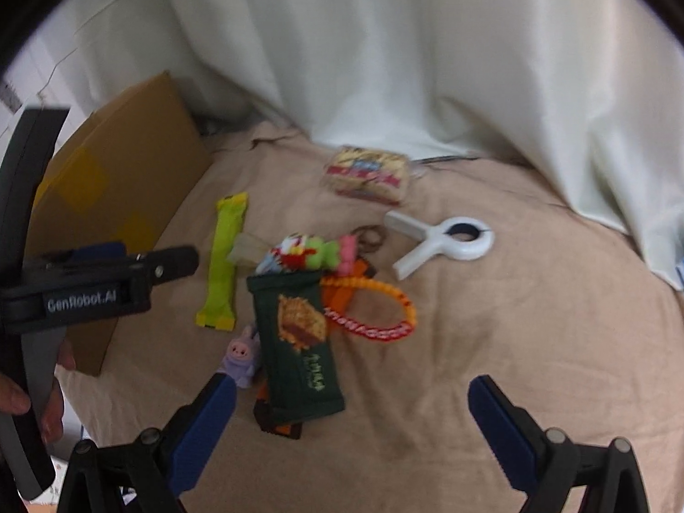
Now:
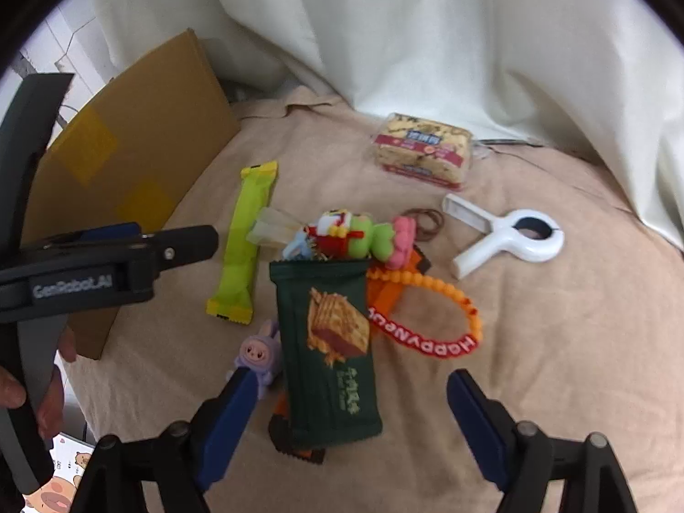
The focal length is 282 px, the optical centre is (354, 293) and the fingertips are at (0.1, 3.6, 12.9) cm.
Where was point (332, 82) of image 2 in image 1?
[291, 117]
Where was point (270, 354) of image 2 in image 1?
[251, 351]
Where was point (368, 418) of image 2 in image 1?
[333, 395]
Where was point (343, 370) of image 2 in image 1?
[308, 356]
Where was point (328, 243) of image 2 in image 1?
[290, 260]
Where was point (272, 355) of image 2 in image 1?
[253, 352]
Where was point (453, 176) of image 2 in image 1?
[393, 195]
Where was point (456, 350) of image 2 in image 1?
[395, 334]
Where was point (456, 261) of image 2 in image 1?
[395, 266]
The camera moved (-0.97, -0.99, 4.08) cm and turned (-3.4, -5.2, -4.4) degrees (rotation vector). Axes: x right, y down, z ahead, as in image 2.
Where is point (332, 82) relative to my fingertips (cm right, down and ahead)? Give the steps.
Match in image 1: (291, 117)
Lens distortion: too large to triangulate
Estimated depth ≈ 22.5 cm
Right of the camera ≈ -2.2 cm
Down from the camera ≈ -21.2 cm
Offset = (right, down, depth) − fingertips = (-2.2, -21.2, 22.5) − (0.1, 3.6, 12.9) = (-2.3, -24.8, 9.6) cm
Between the fingers? no
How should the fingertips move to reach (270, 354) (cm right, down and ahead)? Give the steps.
Match in image 1: (251, 351)
Lens distortion: small
Without the rotation = (251, 351) rotated by (3.4, 5.2, 4.4) degrees = (277, 326)
Disparity in y = 326 − 354 = -28 px
Pixels from centre = 326 − 293 = 33 px
Depth = (focal length × move down − pixels from centre × move ahead) / disparity = (282 × (-0.99) − 33 × 4.08) / (-28) = (-279.18 − 134.64) / (-28) = -413.82 / (-28) = 14.8 cm
Right of the camera ≈ -4.6 cm
Down from the camera ≈ 3.4 cm
Offset = (right, down, depth) − fingertips = (-4.6, 3.4, 14.8) − (0.1, 3.6, 12.9) = (-4.7, -0.2, 1.9) cm
Between the fingers? no
